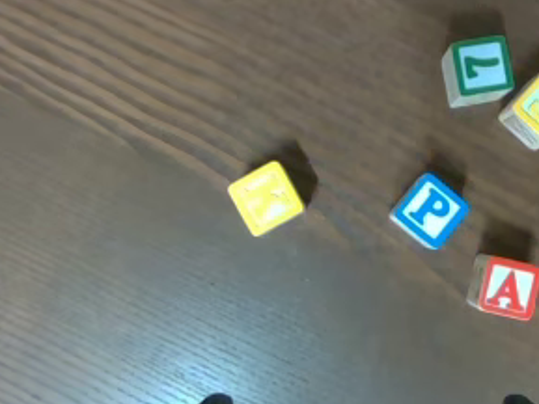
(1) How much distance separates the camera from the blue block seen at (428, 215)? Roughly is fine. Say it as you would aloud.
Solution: Thirteen inches.
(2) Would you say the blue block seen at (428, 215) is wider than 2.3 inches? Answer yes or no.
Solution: No.
